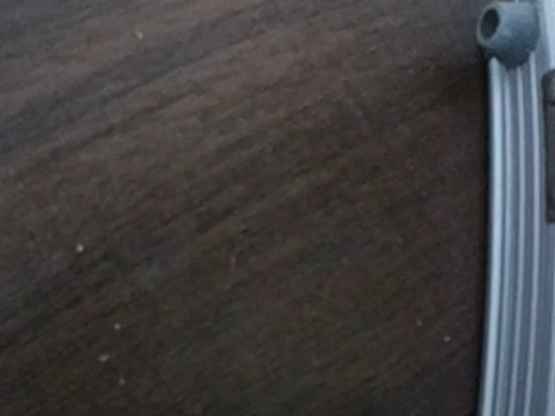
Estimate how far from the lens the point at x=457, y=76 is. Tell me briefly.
Maybe 131 mm.
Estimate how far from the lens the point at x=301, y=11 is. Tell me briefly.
Maybe 123 mm.
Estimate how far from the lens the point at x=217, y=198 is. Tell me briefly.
Maybe 109 mm.
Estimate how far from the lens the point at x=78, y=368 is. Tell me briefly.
Maybe 96 mm.
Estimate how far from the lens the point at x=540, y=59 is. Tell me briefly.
Maybe 110 mm.
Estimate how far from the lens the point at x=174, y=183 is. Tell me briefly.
Maybe 108 mm.
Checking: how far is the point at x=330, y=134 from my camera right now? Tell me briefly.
Close to 118 mm.
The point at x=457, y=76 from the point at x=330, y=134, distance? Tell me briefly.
Roughly 38 mm in a straight line.
